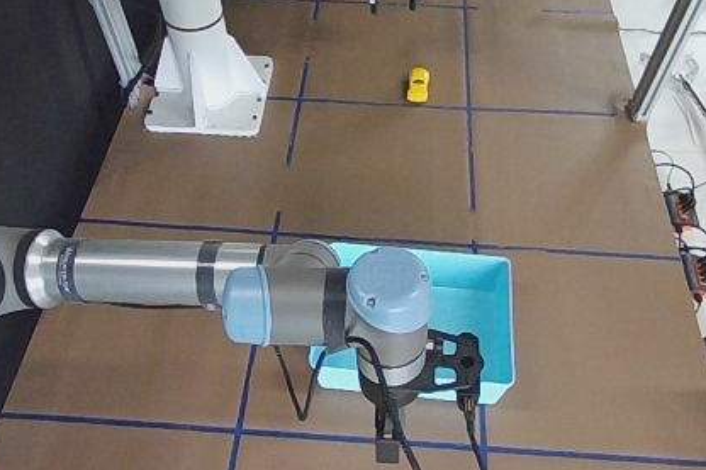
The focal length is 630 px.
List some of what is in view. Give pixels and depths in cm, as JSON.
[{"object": "aluminium frame post", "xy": [683, 33], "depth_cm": 124.5}]
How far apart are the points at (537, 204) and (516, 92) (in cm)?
34.5
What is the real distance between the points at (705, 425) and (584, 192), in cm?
51.1
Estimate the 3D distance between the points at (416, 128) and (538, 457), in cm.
76.4
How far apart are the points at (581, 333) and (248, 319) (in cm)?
74.9
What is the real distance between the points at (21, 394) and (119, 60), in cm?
74.8
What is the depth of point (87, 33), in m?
1.411
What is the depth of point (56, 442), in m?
1.013
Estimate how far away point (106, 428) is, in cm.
102.7
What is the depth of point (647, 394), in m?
1.060
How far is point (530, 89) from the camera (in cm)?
150.7
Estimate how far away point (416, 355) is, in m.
0.621
